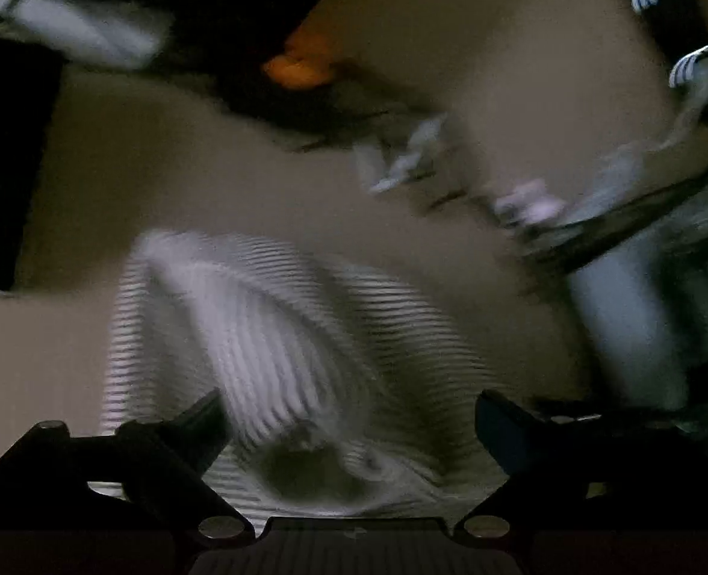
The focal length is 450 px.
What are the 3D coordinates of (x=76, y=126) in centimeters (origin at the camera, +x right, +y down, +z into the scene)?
(-15.0, -8.7, 20.0)

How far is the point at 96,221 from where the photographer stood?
0.188 meters

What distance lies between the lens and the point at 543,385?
0.439 meters

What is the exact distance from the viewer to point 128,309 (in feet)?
0.566

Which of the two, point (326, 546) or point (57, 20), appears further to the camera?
point (57, 20)

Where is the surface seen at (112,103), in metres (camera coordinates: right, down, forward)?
(-0.142, -0.109, 0.225)

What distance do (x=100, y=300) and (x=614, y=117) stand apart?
529mm

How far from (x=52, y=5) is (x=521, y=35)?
0.377 metres

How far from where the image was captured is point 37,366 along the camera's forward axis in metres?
0.141

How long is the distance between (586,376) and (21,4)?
27.64 inches

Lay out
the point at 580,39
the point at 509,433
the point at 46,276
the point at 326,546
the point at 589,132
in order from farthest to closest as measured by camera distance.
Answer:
1. the point at 589,132
2. the point at 580,39
3. the point at 46,276
4. the point at 509,433
5. the point at 326,546

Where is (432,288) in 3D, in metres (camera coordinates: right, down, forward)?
(0.065, 0.000, 0.371)

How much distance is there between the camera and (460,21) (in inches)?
13.13

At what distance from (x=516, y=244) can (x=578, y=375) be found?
19.1 cm

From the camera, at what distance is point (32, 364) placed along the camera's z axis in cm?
13.9

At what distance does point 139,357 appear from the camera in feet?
0.529

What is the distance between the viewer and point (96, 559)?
5.0 centimetres

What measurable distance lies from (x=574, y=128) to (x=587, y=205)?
0.137 meters

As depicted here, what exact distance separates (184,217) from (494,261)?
361 mm

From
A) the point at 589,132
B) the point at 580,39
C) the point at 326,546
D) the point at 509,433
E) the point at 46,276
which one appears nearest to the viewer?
the point at 326,546

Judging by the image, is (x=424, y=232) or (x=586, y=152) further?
(x=586, y=152)

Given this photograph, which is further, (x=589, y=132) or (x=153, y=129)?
(x=589, y=132)

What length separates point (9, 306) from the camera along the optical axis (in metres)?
0.142
